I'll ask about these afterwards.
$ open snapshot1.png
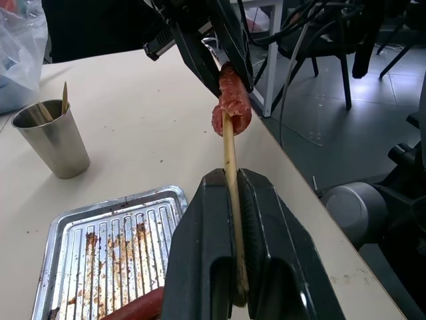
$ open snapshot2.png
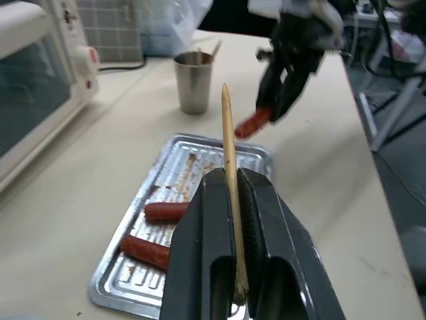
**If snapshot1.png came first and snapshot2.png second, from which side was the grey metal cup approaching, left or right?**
left

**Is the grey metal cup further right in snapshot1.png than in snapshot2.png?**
no

